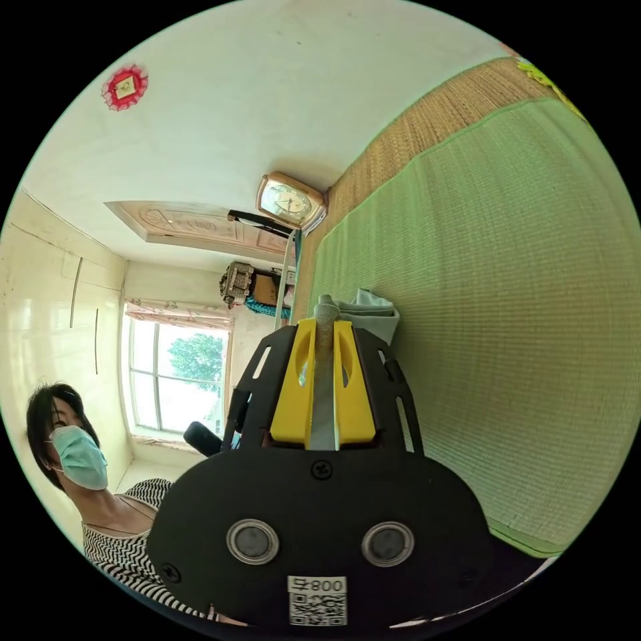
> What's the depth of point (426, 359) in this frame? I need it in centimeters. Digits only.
30.4
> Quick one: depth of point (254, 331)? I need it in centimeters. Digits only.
316.2
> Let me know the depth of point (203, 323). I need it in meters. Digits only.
2.755
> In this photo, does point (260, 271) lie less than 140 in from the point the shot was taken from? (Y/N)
Y
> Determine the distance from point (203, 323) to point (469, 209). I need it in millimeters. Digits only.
3383
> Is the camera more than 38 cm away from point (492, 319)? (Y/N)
N
